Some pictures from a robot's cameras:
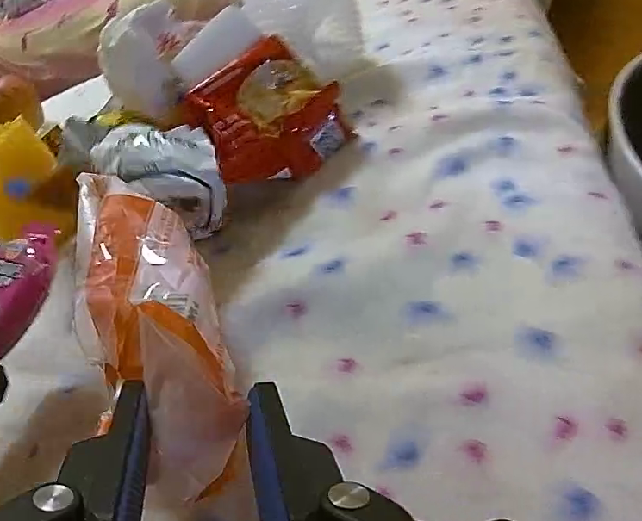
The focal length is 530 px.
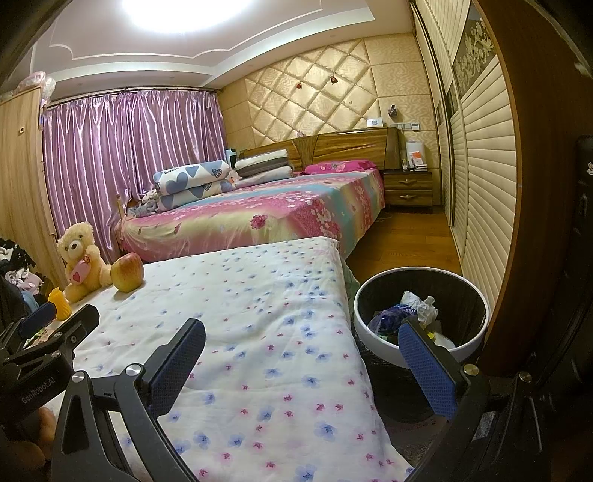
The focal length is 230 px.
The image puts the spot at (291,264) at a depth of 408 millimeters.
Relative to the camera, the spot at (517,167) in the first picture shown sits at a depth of 206 millimeters.
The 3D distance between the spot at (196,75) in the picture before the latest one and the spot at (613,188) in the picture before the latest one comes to 201 millimeters.
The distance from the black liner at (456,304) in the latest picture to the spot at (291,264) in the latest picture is 302 millimeters.
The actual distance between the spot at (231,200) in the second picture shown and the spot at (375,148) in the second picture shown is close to 1725 millimeters.
